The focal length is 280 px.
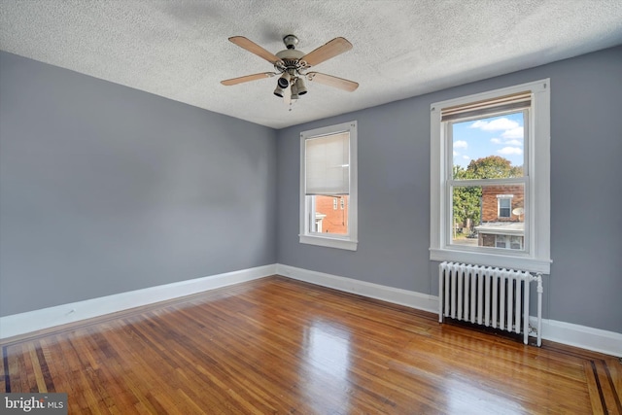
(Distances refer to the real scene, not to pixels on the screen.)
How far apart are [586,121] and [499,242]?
1.35 meters

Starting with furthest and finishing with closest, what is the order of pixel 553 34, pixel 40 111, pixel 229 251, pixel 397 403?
pixel 229 251
pixel 40 111
pixel 553 34
pixel 397 403

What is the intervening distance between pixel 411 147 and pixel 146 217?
3541 millimetres

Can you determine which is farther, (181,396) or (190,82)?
(190,82)

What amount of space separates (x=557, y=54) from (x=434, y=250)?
2214 mm

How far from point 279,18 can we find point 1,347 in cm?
371

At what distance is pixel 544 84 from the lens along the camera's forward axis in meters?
2.72

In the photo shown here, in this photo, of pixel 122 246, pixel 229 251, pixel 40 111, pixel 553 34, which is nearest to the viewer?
pixel 553 34

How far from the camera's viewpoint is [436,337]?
278 cm

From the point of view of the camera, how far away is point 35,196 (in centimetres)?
282

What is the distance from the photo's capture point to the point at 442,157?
3387mm

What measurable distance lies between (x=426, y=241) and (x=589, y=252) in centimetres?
144

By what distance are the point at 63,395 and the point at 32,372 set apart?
505 mm

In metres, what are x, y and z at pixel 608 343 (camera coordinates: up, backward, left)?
(-1.19, -2.44, -2.60)

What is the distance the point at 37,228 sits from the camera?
284 cm

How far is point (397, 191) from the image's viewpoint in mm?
3725

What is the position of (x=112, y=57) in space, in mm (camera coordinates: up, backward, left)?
(1452, -2713, 1929)

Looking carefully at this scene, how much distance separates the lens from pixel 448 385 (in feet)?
6.72

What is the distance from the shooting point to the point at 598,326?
2.50 meters

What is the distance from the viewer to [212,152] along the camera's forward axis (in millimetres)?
4305

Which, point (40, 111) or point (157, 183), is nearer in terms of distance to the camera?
point (40, 111)

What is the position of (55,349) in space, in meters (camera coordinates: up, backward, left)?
(-1.27, -2.50, 2.28)

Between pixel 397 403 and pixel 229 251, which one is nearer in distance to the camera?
pixel 397 403
